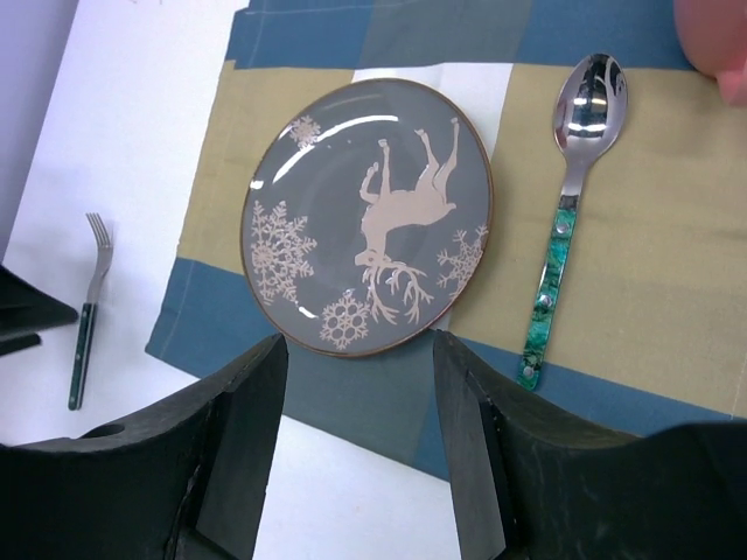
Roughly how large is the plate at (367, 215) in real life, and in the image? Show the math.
Real span ≈ 21.1 cm
Edge pixels: (303, 344), (431, 89)
Span in pixels = √((431 - 303)² + (344 - 89)²) = 285 px
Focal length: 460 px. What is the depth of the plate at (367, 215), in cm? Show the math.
Depth = focal length × real span / span in pixels = 460 × 21.1 / 285 = 34.1 cm
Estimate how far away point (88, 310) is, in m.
0.50
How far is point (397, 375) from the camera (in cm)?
32.9
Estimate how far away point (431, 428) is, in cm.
31.3
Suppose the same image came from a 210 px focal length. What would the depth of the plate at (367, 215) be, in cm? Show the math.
Depth = focal length × real span / span in pixels = 210 × 21.1 / 285 = 15.5 cm
